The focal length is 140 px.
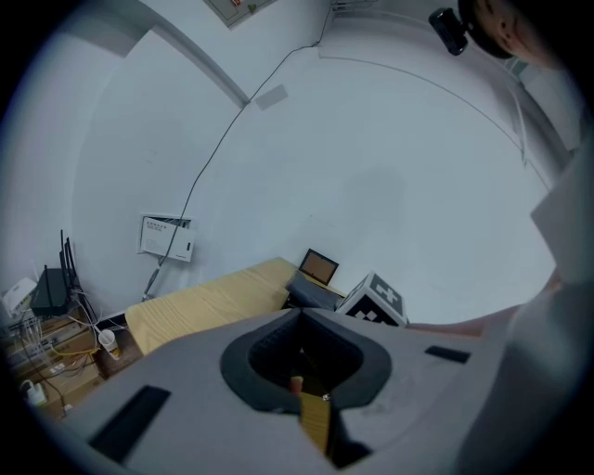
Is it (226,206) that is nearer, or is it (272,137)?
(272,137)

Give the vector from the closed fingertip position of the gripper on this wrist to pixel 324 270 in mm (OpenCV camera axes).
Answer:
(106, 94, 494)

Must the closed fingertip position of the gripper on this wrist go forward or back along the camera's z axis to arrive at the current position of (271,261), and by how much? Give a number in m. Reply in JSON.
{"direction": "forward", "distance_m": 0.482}

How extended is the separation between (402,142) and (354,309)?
0.765 metres

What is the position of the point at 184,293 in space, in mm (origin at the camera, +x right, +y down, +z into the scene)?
(-237, 117, 231)

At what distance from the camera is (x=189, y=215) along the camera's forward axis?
703 millimetres

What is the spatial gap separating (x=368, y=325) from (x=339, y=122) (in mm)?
819

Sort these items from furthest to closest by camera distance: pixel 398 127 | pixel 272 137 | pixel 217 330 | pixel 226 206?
pixel 226 206
pixel 272 137
pixel 398 127
pixel 217 330

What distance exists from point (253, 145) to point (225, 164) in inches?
8.60

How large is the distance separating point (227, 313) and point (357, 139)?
0.808 metres

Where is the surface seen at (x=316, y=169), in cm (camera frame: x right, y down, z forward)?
(8.6, -31.9, 61.5)

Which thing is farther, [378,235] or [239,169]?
[239,169]

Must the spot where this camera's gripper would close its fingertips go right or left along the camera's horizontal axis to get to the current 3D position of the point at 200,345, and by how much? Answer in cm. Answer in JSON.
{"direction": "left", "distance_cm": 5.8}

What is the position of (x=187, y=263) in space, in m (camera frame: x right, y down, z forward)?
(-0.745, 0.179, 0.783)

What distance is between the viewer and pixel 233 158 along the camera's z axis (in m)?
0.748

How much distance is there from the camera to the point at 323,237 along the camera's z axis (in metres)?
0.617

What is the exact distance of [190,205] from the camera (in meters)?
0.682

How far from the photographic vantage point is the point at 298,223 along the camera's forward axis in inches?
25.52

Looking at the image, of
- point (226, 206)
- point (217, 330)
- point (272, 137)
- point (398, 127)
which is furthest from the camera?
point (226, 206)

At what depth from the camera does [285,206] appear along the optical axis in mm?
664

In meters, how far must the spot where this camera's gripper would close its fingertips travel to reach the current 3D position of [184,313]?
0.244

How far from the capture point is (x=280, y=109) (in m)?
0.658

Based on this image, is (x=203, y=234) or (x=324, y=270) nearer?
(x=324, y=270)

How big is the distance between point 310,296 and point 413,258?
1.725 feet

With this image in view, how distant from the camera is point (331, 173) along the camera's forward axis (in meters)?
0.597

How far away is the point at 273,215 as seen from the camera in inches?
26.89

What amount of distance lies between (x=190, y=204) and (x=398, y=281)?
114.0 cm
